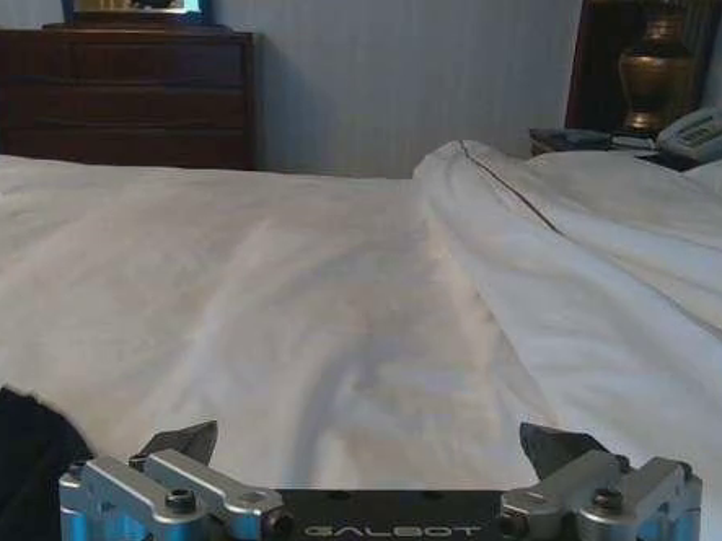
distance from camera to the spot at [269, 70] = 311.5 centimeters
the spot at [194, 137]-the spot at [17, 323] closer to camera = The spot at [17, 323]
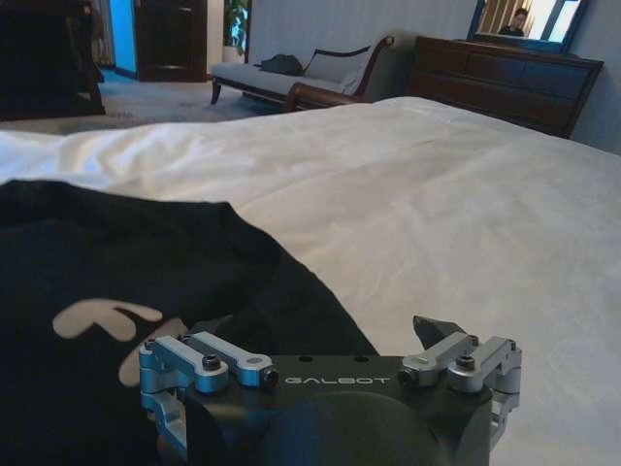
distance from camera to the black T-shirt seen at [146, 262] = 31.6 centimeters
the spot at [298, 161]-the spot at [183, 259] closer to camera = The spot at [183, 259]
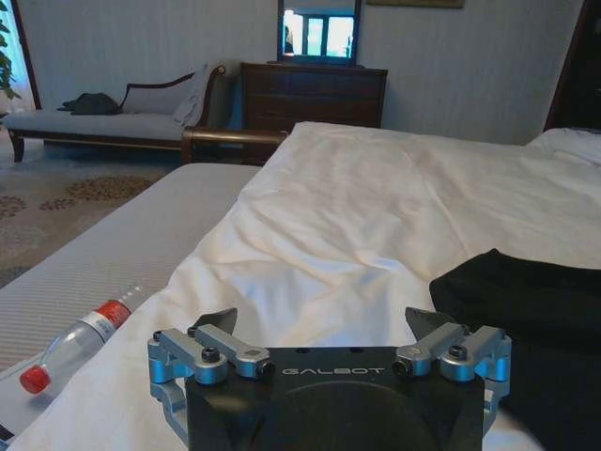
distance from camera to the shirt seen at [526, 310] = 42.4 centimeters
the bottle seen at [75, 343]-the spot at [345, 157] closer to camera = The bottle seen at [75, 343]
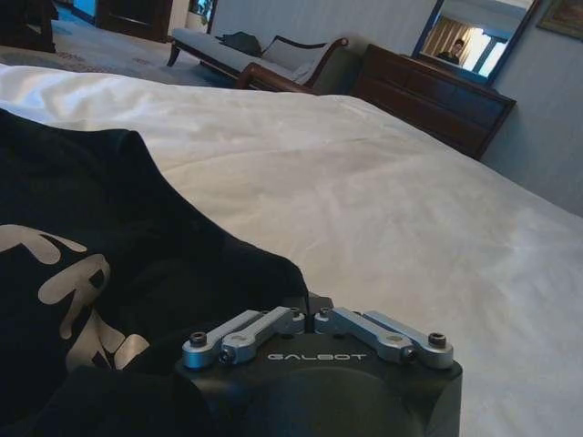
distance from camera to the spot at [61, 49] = 281.2 centimeters
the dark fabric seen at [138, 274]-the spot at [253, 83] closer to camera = The dark fabric seen at [138, 274]
